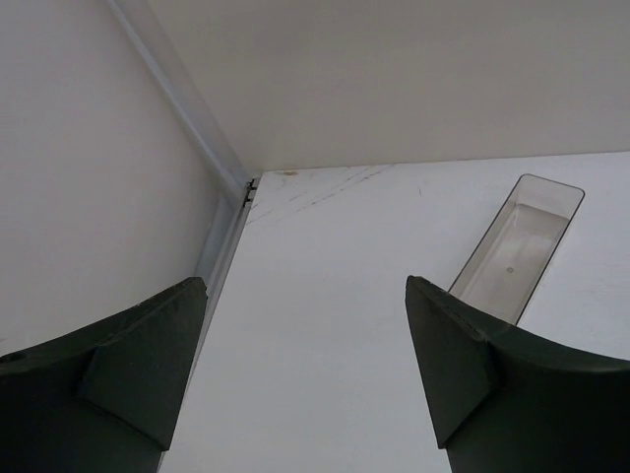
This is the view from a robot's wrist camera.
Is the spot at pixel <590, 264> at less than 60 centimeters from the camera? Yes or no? Yes
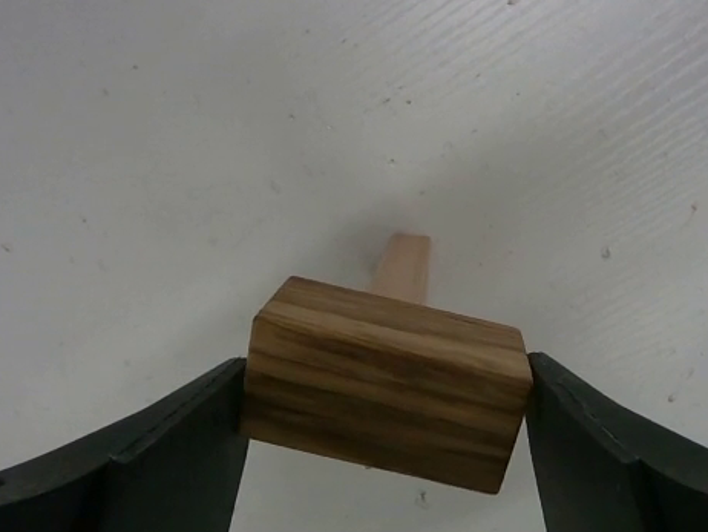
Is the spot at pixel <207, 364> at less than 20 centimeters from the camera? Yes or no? No
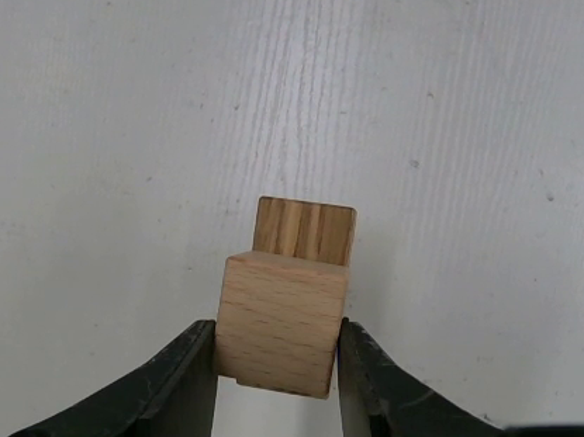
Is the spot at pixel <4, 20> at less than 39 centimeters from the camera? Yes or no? Yes
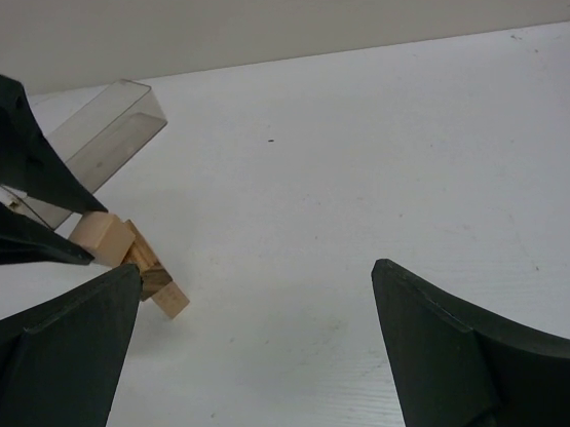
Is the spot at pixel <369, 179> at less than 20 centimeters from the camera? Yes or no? No
